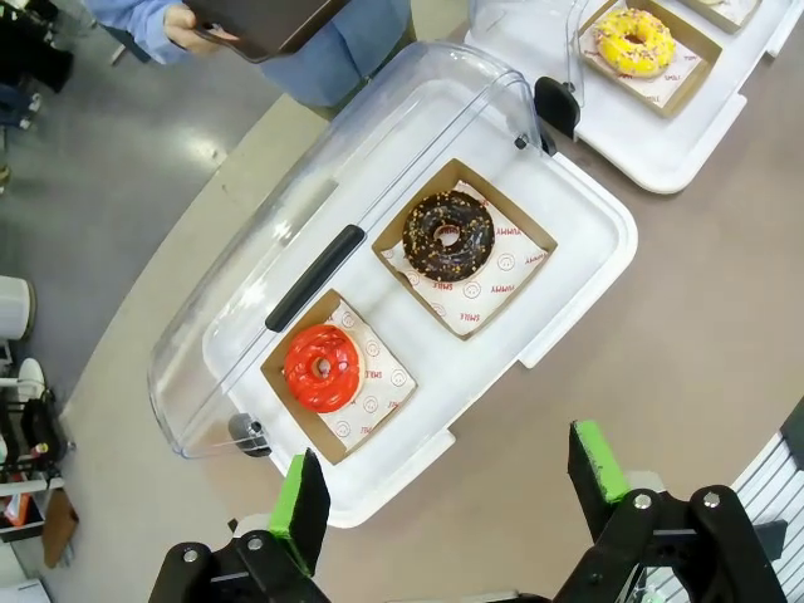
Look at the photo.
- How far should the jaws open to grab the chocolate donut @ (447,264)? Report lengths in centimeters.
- approx. 9.0 centimeters
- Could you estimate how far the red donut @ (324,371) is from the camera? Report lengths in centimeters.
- approx. 47.5 centimeters
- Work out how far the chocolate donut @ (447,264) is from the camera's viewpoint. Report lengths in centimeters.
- approx. 44.3 centimeters
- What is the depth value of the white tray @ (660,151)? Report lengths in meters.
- approx. 0.400 meters
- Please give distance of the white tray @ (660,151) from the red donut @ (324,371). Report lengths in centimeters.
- approx. 42.5 centimeters
